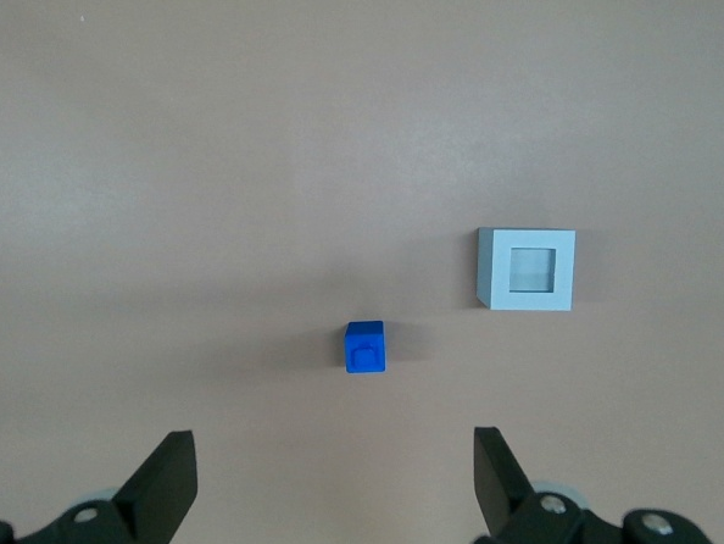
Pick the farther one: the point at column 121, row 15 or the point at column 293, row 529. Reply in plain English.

The point at column 293, row 529 is further.

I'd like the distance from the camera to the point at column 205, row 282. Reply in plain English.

About 62.0 centimetres.

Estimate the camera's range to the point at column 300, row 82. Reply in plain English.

About 57.9 centimetres from the camera.

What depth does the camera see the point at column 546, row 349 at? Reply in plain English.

Approximately 61.3 centimetres.

